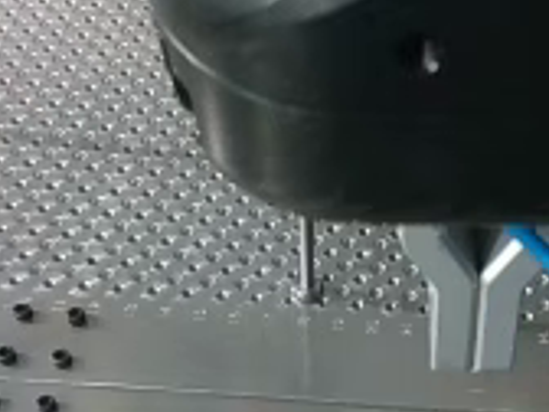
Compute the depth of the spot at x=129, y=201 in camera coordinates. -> Depth: 65.0 cm.
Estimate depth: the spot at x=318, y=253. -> Roughly 61.1 cm from the viewpoint.
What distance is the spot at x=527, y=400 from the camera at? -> Roughly 52.6 cm from the viewpoint.
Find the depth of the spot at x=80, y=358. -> About 56.1 cm.
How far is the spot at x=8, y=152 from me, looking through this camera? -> 68.5 cm, roughly.
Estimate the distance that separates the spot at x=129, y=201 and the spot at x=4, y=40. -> Close to 19.9 cm.
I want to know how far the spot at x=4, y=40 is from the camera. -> Depth: 77.3 cm.
